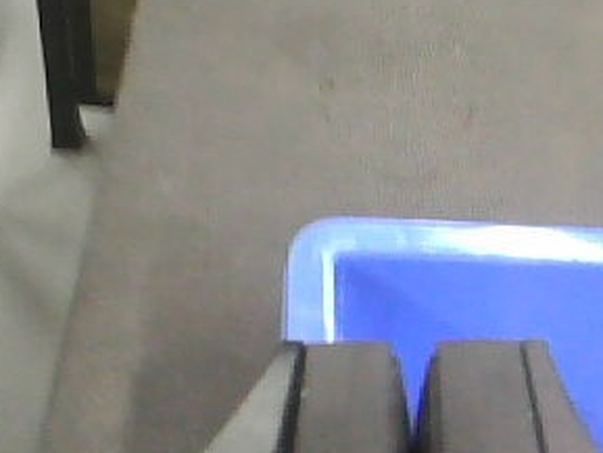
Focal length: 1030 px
So how far away from us is pixel x=240, y=207 in this picture? Round it. Spell it out.
Sixty-four centimetres.
What is the depth value of pixel x=353, y=21? Round it. Spell it out.
Seventy-seven centimetres.
Where along the depth axis is pixel x=435, y=376, counting from the camera? Round it. Spell it out.
Ten centimetres.
What distance separates pixel x=384, y=178 from the camera? Round it. Spell it out.
Sixty-six centimetres.
What's the camera's distance to pixel x=220, y=293? Round it. Spell it out.
Fifty-nine centimetres.
Given 43 centimetres, is pixel x=243, y=360 nearer the camera than that? Answer yes or no.
No.
Estimate how far from the lens pixel x=432, y=203 is. Round it. Spell it out.
Sixty-four centimetres.
